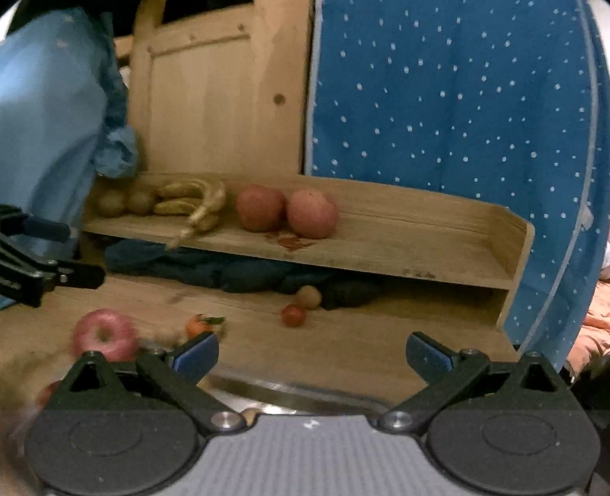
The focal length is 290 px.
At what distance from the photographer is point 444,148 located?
0.36m

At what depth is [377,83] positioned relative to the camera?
1.144 ft

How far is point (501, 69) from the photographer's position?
0.909 feet

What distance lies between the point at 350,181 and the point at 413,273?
16.0cm

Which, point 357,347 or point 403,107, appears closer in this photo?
point 357,347

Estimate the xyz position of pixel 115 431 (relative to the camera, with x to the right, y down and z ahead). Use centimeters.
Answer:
(-3.9, 3.7, 4.2)

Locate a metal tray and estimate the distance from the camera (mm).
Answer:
[293, 392], 212 mm

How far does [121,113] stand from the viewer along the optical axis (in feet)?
1.58

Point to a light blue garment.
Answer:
[44, 127]

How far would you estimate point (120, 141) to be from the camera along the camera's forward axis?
40.5cm

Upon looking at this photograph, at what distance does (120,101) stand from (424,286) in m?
0.68

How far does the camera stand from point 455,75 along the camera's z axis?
0.31 meters

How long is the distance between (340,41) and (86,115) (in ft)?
1.44

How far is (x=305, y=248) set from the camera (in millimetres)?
350

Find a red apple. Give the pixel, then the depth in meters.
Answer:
[105,335], 0.200 meters

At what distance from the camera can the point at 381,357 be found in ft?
0.89

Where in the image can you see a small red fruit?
(293, 315)

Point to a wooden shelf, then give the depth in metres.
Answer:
(408, 242), 0.373 metres

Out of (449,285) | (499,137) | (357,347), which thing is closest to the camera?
(357,347)

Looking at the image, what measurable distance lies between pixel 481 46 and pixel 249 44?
1.099 feet

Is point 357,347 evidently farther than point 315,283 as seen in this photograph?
No

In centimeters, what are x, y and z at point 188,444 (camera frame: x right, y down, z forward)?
(-2.3, 3.7, 4.4)

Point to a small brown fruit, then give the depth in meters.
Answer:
(309,296), 0.341 meters
